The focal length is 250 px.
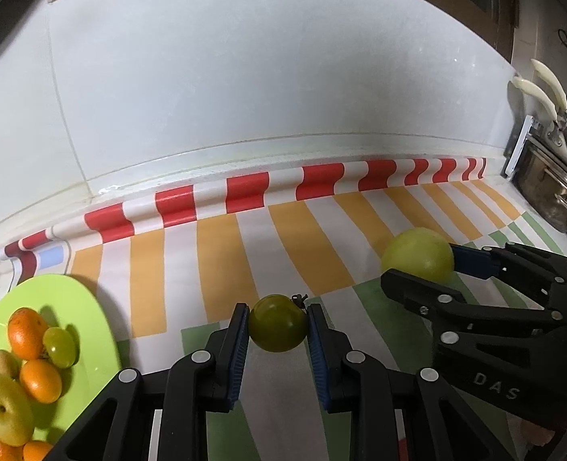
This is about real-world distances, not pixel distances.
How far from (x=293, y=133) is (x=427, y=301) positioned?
18.8 cm

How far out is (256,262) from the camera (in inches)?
7.55

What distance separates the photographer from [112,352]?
0.109 metres

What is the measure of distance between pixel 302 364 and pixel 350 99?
0.237 metres

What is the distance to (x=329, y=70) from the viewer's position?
0.634 feet

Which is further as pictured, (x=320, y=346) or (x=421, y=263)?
(x=421, y=263)

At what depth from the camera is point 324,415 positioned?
10.9 centimetres

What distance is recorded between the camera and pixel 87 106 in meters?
0.137

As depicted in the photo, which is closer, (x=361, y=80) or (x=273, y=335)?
(x=273, y=335)

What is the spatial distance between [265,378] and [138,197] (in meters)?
0.177

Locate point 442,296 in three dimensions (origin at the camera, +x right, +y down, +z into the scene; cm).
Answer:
(7.7, 3.0, 9.8)

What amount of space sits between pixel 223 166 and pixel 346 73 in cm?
14.9

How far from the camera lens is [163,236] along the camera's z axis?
0.688ft

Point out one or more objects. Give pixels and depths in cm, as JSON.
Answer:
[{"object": "bench", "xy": [220, 264], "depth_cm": 18.8}, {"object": "small dark green fruit", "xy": [279, 323], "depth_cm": 10.2}, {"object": "green plate", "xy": [79, 309], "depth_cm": 12.8}]

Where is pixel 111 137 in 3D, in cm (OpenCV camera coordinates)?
(-14.7, -8.3, 16.5)

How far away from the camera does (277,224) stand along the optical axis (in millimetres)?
225

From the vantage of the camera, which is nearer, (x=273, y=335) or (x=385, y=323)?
(x=273, y=335)

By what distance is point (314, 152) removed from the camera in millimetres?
244
